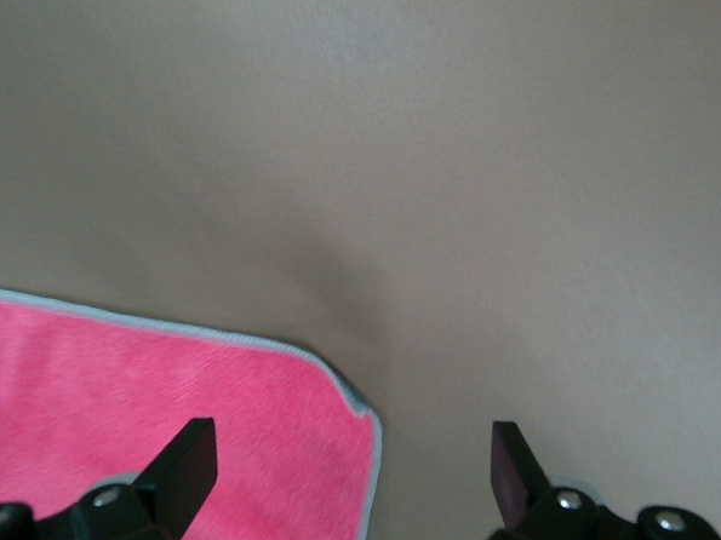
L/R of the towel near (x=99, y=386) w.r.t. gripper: left
